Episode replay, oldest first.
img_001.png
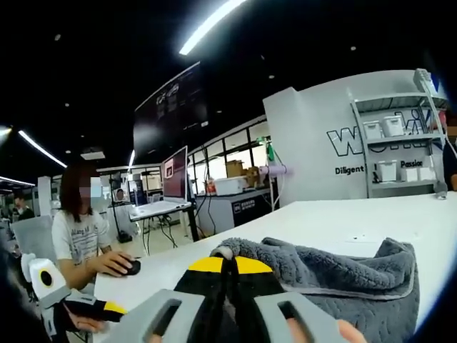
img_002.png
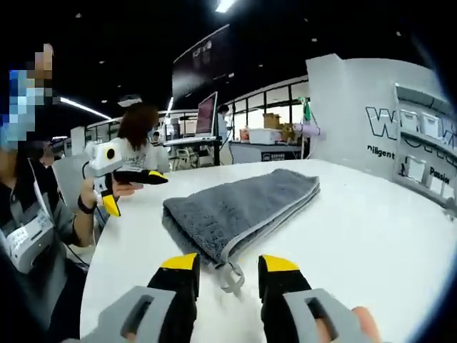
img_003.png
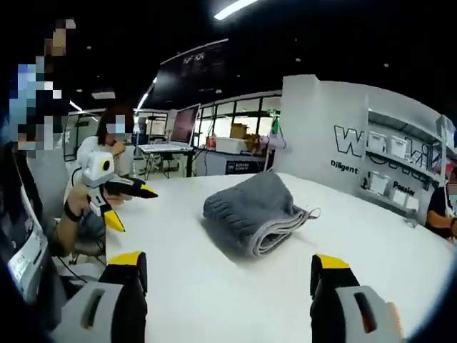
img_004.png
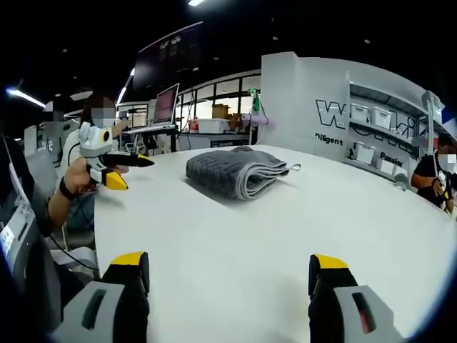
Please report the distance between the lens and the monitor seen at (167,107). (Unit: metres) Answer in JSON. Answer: {"value_m": 0.74}
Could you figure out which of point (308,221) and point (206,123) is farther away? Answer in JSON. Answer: {"value": "point (206,123)"}
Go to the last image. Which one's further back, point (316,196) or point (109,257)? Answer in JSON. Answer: {"value": "point (316,196)"}
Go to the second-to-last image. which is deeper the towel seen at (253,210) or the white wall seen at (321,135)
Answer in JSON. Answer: {"value": "white wall"}
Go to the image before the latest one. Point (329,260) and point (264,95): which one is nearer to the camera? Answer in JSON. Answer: {"value": "point (329,260)"}
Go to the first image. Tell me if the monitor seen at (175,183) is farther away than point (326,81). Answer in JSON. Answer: {"value": false}
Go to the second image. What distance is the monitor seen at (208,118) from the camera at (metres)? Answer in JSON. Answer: {"value_m": 0.76}
